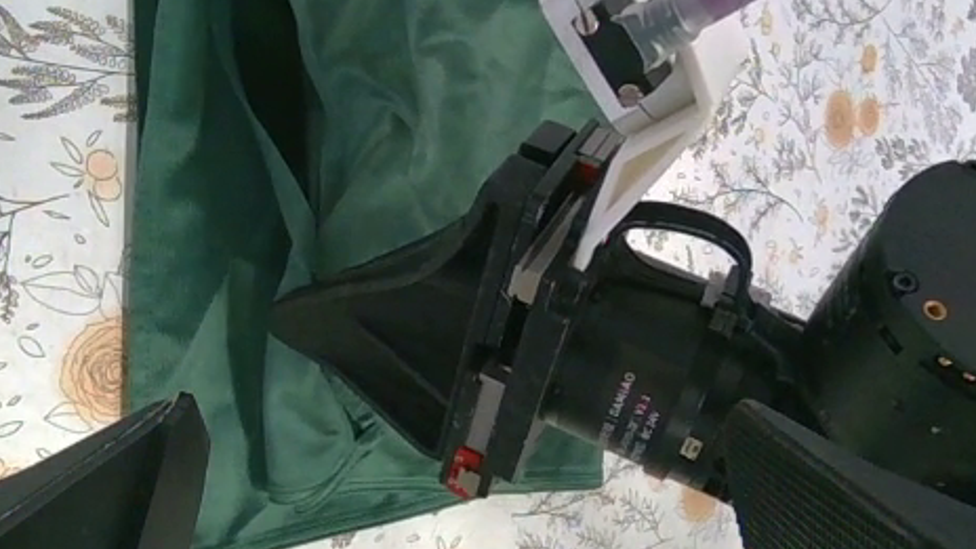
<question>how much further forward from the gripper tips to the dark green satin-like cloth napkin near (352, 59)
(Unit: m) No need to be exact.</question>
<answer>0.22 m</answer>
<question>How far must the arm move sideways so the gripper is aligned with the dark green satin-like cloth napkin, in m? No need to be exact.</question>
<answer>Left by 0.05 m</answer>
